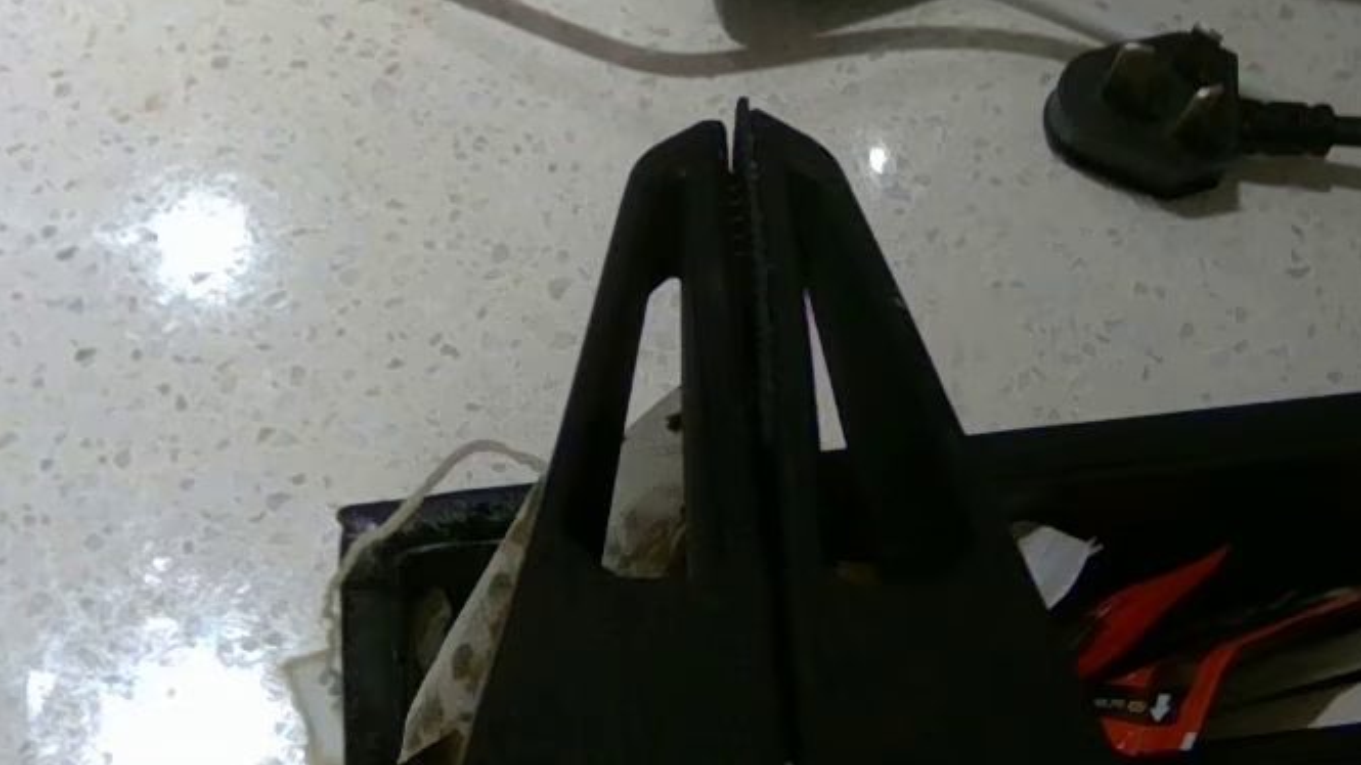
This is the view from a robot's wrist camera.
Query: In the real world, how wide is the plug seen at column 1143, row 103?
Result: 40 mm
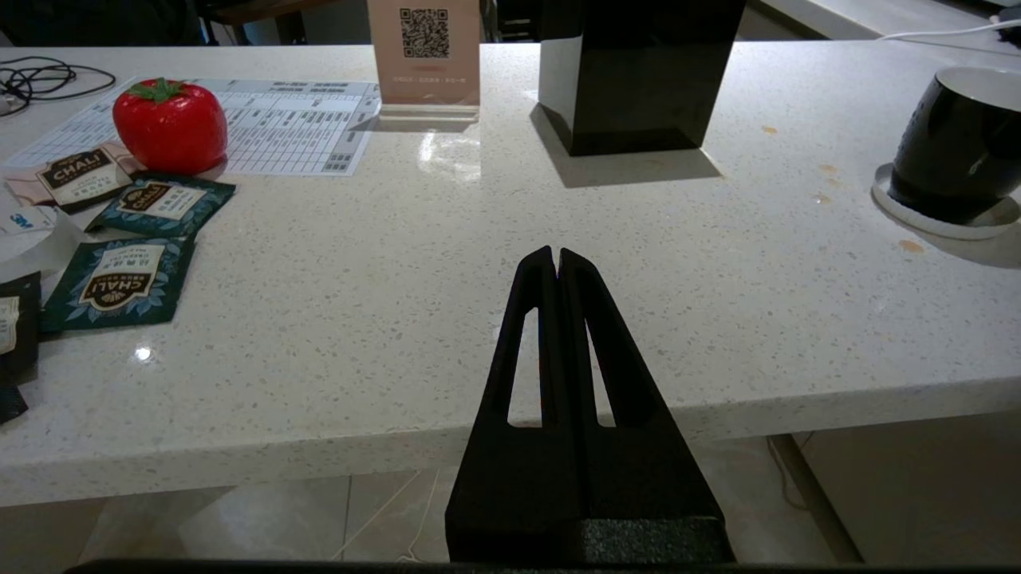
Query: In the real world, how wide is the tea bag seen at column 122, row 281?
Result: 83 mm
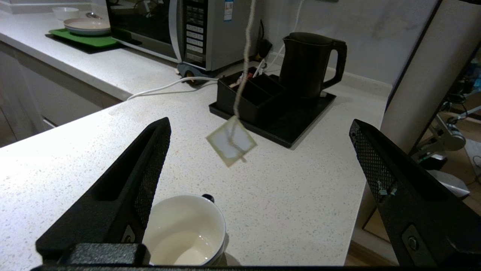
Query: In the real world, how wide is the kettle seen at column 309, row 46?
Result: 181 mm
